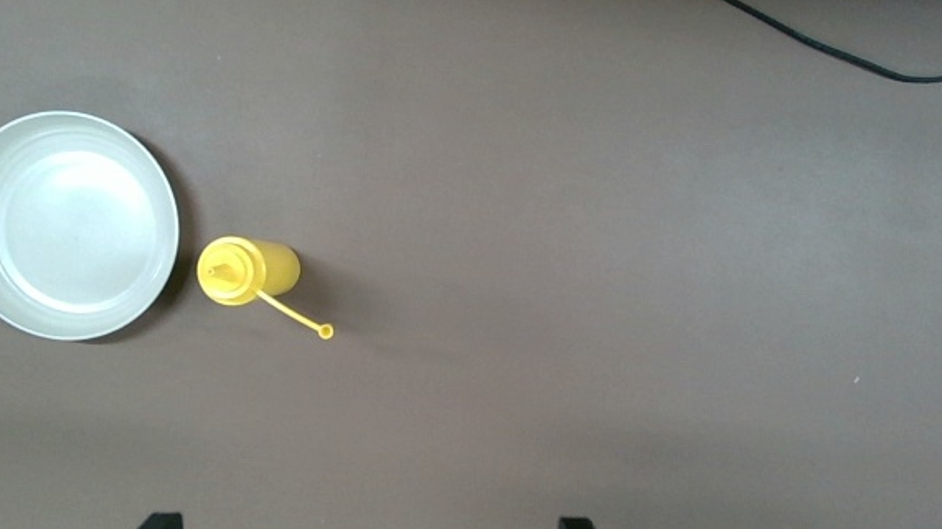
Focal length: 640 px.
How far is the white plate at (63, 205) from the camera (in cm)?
55.8
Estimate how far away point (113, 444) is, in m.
0.591
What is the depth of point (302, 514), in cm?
59.6
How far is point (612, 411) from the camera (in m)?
0.589
